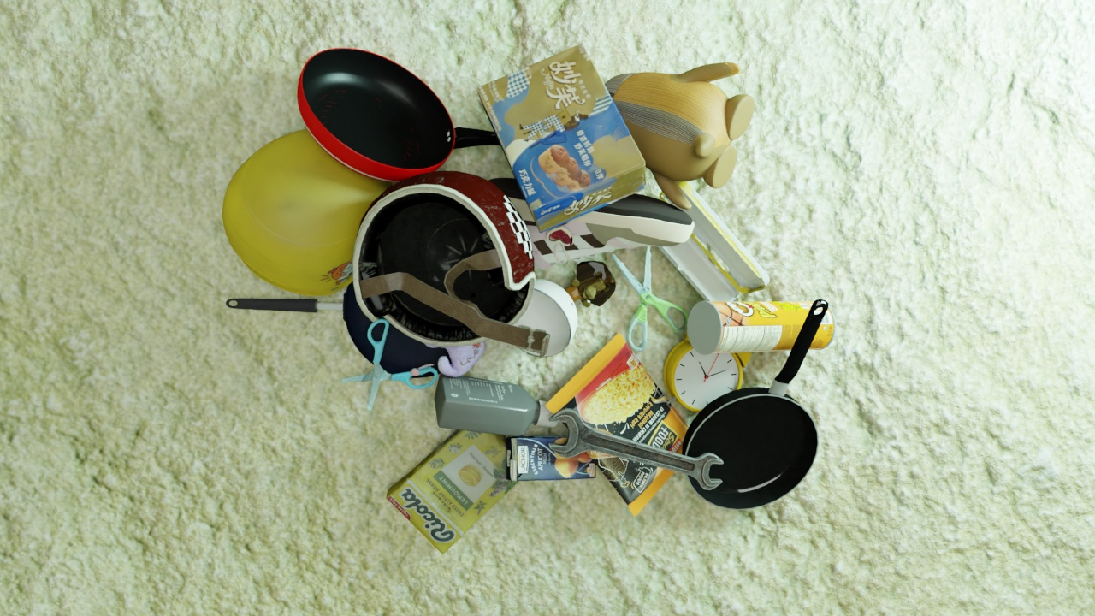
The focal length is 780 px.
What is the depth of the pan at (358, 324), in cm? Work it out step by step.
Edges: (226, 302), (447, 354)
Actual span across the view ≈ 32.0 cm
Apparent span = √((447 - 226)² + (354 - 302)²) = 227 px
Depth = focal length · actual span / apparent span = 780 · 32.0 / 227 = 110.0 cm
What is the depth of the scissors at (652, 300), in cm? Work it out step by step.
Edges: (615, 254), (635, 351)
Actual span across the view ≈ 14.6 cm
Apparent span = √((635 - 615)² + (351 - 254)²) = 99 px
Depth = focal length · actual span / apparent span = 780 · 14.6 / 99 = 115.0 cm
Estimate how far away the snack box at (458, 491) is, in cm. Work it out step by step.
Edges: (412, 524), (504, 437)
Actual span across the view ≈ 18.4 cm
Apparent span = √((504 - 412)² + (524 - 437)²) = 127 px
Depth = focal length · actual span / apparent span = 780 · 18.4 / 127 = 113.0 cm
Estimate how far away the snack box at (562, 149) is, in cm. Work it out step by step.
Edges: (533, 63), (596, 209)
Actual span across the view ≈ 20.7 cm
Apparent span = √((596 - 533)² + (209 - 63)²) = 159 px
Depth = focal length · actual span / apparent span = 780 · 20.7 / 159 = 101.5 cm
